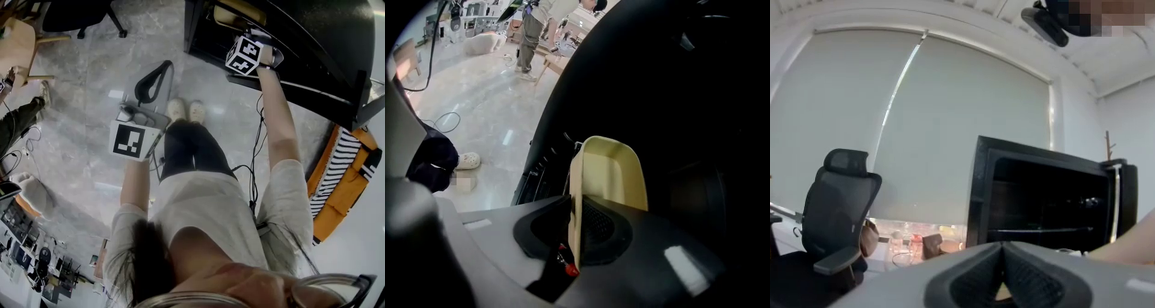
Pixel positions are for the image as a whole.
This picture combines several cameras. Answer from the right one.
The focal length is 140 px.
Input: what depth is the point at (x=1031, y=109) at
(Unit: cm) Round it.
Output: 149 cm
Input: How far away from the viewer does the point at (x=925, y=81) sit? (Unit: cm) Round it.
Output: 129 cm
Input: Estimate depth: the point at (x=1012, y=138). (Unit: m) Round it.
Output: 1.35 m
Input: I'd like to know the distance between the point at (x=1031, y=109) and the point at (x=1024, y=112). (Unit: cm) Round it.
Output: 14 cm
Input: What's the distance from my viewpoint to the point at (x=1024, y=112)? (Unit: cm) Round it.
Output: 145 cm
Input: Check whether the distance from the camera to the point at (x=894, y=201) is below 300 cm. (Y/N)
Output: Y
